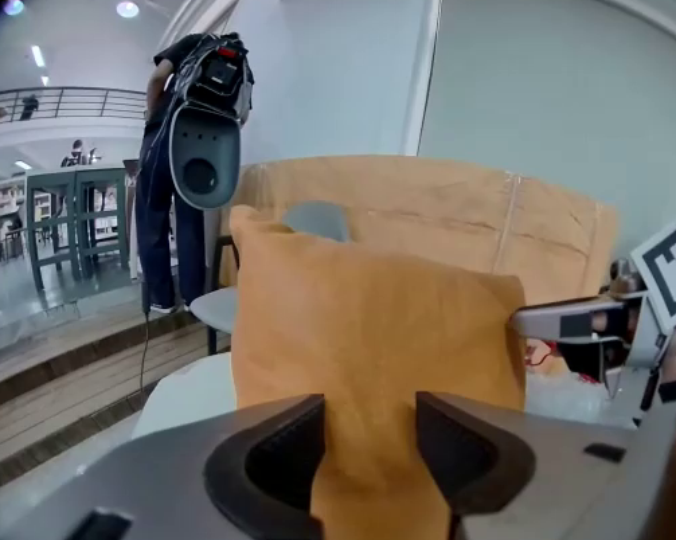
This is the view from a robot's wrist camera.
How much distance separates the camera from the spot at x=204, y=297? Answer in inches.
26.0 inches

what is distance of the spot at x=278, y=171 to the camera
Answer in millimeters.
1068 millimeters

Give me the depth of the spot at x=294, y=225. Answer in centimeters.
87.8 centimeters

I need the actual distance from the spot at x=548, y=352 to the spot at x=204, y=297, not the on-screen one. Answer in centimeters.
110.3 centimeters

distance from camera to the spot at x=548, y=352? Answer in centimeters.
35.3 centimeters

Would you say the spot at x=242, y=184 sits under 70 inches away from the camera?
yes

